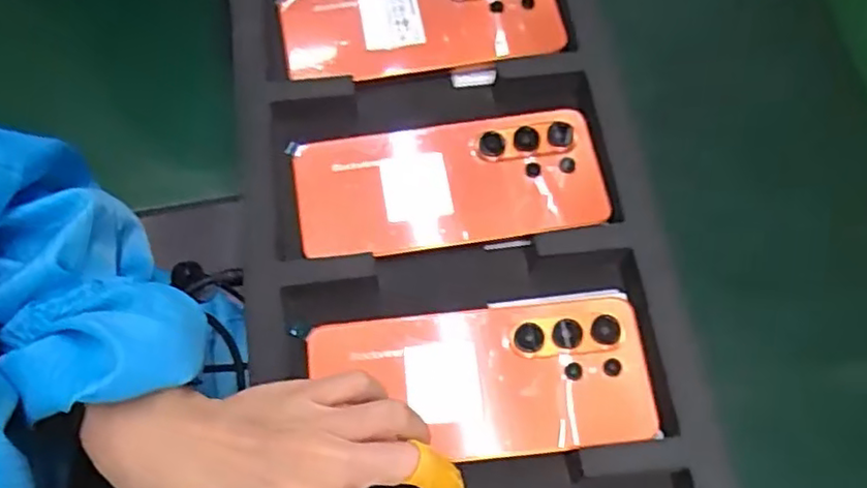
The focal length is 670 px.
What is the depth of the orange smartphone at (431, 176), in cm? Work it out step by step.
Edges: (296, 206), (601, 166)
Actual size across the view ≈ 17.1 cm
Size in pixels = √((601 − 296)² + (206 − 166)²) = 308 px
Distance = focal length × actual size ÷ size in pixels = 670 × 17.1 ÷ 308 = 37.2 cm
